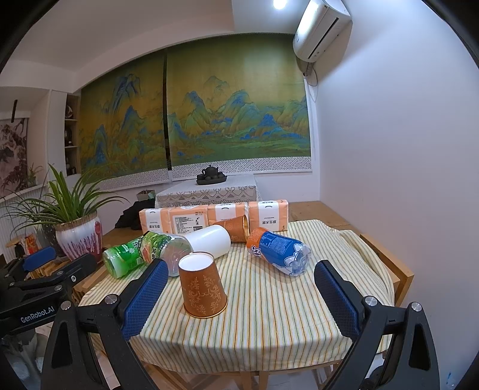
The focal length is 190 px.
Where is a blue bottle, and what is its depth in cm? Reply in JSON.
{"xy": [278, 250], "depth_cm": 32.2}
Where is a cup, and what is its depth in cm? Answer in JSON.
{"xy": [203, 287], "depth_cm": 23.2}
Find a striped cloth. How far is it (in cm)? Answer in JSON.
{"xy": [269, 323], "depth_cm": 22.2}
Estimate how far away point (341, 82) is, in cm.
100.3
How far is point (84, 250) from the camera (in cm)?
35.3
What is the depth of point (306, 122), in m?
1.673
